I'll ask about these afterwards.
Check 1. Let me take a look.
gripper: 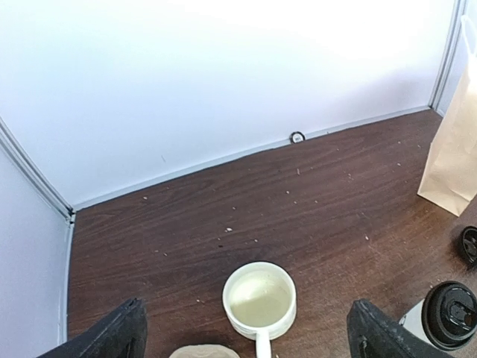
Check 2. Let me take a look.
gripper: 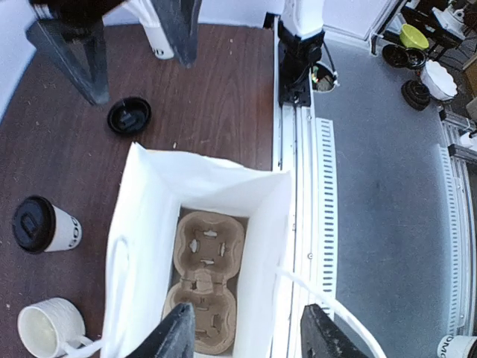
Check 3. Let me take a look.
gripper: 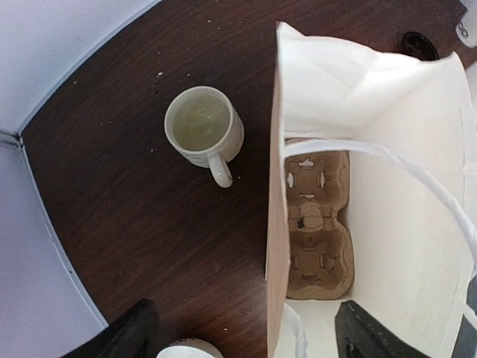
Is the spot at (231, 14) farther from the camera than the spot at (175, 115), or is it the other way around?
The spot at (231, 14)
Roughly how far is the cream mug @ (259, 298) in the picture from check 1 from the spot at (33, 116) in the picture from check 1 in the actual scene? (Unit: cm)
Approx. 55 cm
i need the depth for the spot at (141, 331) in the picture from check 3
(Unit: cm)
Approx. 7 cm
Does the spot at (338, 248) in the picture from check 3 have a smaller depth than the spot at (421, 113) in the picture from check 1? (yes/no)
Yes
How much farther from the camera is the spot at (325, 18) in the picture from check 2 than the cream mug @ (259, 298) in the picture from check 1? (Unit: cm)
22 cm
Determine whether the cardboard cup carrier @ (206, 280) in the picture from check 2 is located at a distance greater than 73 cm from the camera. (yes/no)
No
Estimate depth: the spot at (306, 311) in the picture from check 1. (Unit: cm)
Approx. 34 cm
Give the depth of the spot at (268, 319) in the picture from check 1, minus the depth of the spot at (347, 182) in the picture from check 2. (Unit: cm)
-13 cm
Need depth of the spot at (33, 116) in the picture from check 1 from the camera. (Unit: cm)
Approx. 37 cm
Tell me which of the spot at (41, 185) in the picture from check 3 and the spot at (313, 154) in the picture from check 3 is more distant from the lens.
The spot at (41, 185) in the picture from check 3
